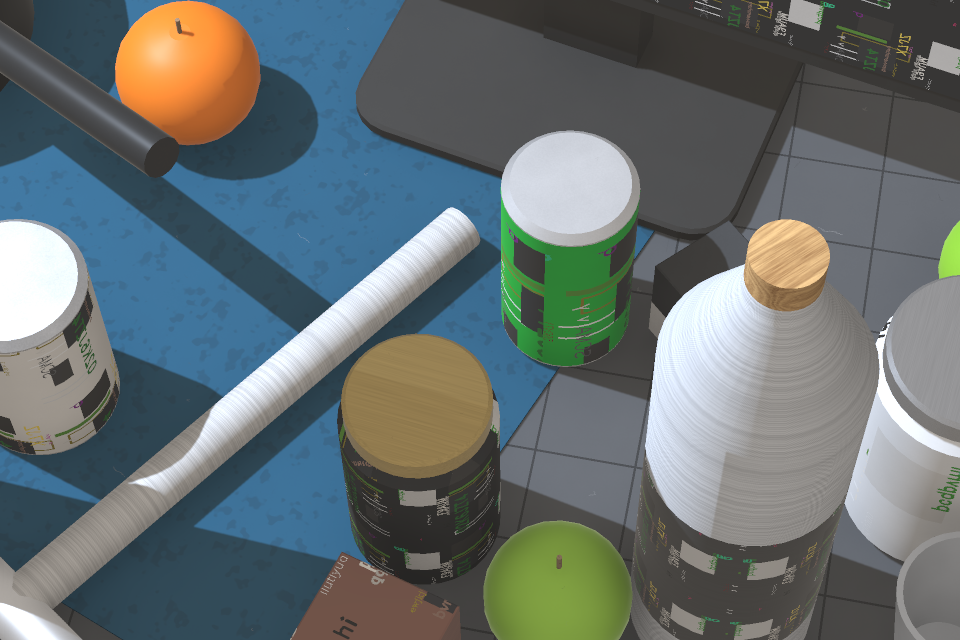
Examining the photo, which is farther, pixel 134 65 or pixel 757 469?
pixel 134 65

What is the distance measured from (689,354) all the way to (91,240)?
0.440 m

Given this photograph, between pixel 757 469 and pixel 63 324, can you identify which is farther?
pixel 63 324

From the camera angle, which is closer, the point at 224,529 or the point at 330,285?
the point at 224,529

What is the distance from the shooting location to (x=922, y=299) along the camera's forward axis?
3.320 ft

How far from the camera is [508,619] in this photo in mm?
1032

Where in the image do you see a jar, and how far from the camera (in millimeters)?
(421, 458), 987 millimeters

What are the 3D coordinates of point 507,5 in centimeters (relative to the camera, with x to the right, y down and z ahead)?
(1.5, -17.6, 126.3)

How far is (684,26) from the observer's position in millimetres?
1254

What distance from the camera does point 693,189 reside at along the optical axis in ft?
3.931

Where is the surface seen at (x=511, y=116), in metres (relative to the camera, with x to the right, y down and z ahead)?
(0.017, -0.110, 1.224)

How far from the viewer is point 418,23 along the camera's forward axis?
1257 mm

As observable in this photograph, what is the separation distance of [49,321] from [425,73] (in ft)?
0.958

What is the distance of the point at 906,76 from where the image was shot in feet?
3.731

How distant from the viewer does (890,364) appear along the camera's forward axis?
39.24 inches

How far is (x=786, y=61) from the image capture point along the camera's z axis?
4.071 feet

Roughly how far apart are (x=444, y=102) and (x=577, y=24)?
0.084 m

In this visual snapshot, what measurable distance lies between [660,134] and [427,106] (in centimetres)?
12.7
